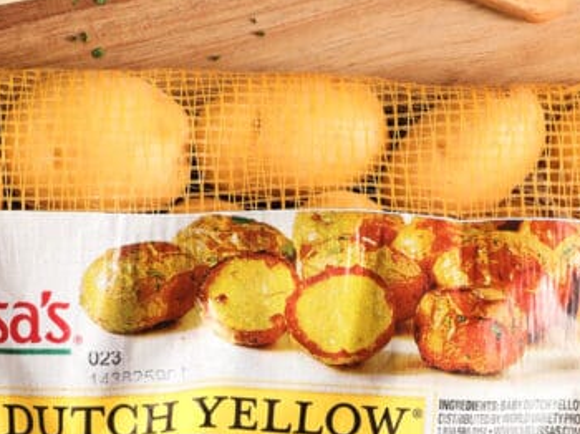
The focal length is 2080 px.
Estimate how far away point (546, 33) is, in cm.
55.9
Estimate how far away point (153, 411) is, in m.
0.50
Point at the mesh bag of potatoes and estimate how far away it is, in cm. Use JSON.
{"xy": [247, 401], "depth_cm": 50.9}
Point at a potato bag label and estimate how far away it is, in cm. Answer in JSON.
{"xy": [257, 416], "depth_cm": 51.0}
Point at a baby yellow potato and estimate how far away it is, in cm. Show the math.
Pixel: (96, 143)
Endpoints: (4, 139), (189, 144)
Apparent size = √((189 - 4)² + (144 - 139)²) = 185 px
Real size ≈ 4.5 cm
Depth = focal length · real size / apparent size = 2080 · 4.5 / 185 = 50.6 cm
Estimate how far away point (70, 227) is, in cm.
50.0
